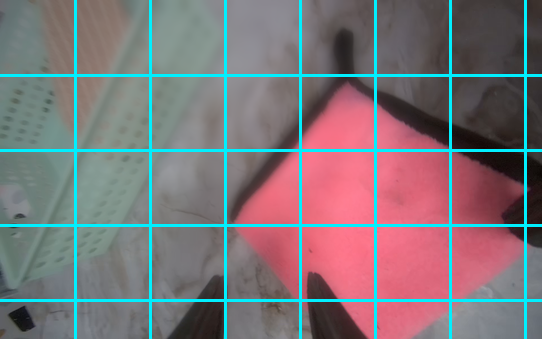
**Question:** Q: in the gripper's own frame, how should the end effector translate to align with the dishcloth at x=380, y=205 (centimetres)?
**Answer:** Move the gripper 8.2 cm right and 0.5 cm up.

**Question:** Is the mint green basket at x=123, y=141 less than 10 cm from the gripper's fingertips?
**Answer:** No.

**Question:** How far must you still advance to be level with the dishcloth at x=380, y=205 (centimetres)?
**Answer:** 5.1 cm ahead.

